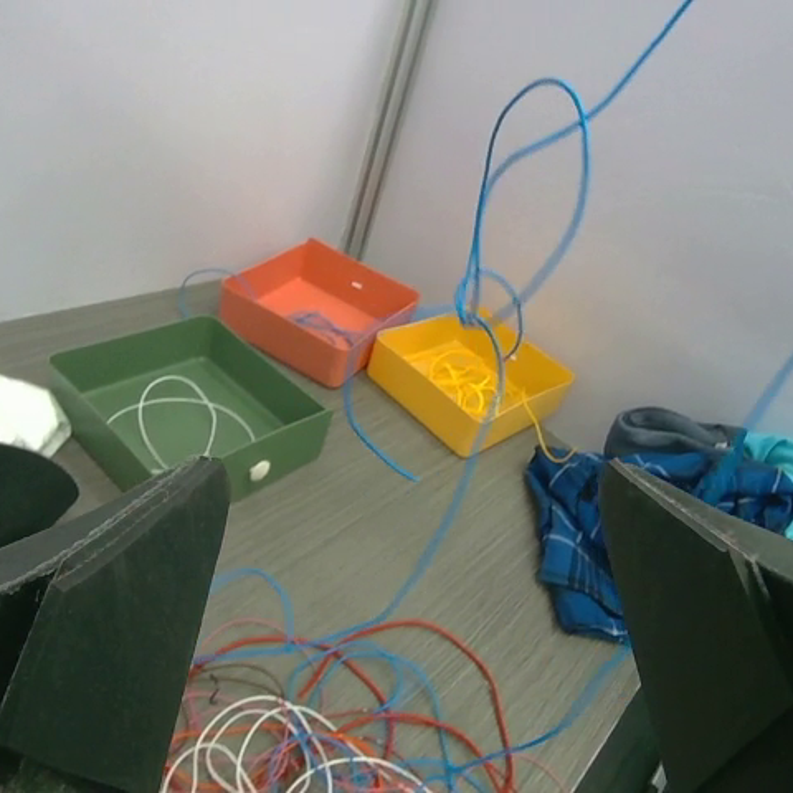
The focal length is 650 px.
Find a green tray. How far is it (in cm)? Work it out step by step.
Pixel: (101, 379)
Edge pixels: (81, 444), (298, 387)
Span in the image = sqrt((298 - 81)**2 + (444 - 387)**2) = 224 px
Actual span ~ 20.5 cm
Depth = focal length * actual span / span in the image = 650 * 20.5 / 224 = 59.5 cm
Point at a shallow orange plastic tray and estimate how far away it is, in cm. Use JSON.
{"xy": [311, 280], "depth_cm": 93.5}
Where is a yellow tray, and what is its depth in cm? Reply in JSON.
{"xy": [423, 346], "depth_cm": 87.2}
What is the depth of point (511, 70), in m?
0.793
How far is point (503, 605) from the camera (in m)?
0.595
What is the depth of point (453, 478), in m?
0.712
